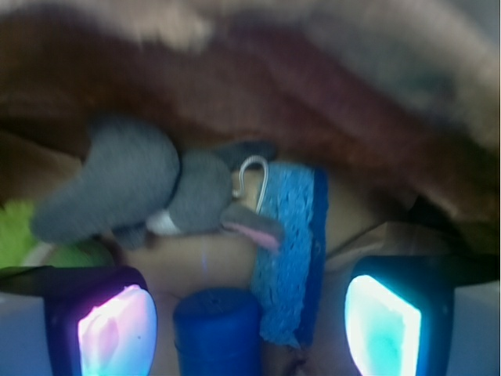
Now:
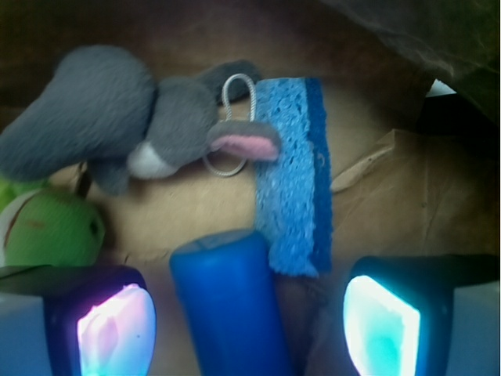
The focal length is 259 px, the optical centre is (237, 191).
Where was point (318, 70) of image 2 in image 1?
[327, 153]
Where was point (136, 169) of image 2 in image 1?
[154, 228]
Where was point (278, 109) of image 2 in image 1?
[287, 197]
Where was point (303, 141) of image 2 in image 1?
[304, 229]
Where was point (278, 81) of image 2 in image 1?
[290, 170]
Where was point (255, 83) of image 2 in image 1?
[269, 164]
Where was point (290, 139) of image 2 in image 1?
[294, 227]
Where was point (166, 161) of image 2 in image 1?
[181, 229]
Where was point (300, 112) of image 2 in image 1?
[306, 203]
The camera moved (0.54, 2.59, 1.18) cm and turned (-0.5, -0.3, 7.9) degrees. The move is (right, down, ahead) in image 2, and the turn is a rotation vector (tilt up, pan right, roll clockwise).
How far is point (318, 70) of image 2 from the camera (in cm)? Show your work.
In image 1: (327, 153)
Lens distortion: small
Without the rotation = (327, 153) rotated by (0.5, 0.3, -7.9) degrees = (322, 138)
Parallax in y = 138 - 70 = 68 px
Pixels from centre = 138 - 191 = -53 px
Depth = (focal length * move down - pixels from centre * move ahead) / parallax = (259 * 2.59 - (-53) * 1.18) / 68 = (670.81 - (-62.54)) / 68 = 733.35 / 68 = 10.8 cm
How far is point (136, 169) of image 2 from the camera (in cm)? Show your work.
In image 1: (154, 228)
Lens distortion: small
Without the rotation = (154, 228) rotated by (0.5, 0.3, -7.9) degrees = (161, 237)
Parallax in y = 237 - 169 = 68 px
Pixels from centre = 237 - 191 = 46 px
Depth = (focal length * move down - pixels from centre * move ahead) / parallax = (259 * 2.59 - 46 * 1.18) / 68 = (670.81 - 54.28) / 68 = 616.53 / 68 = 9.1 cm
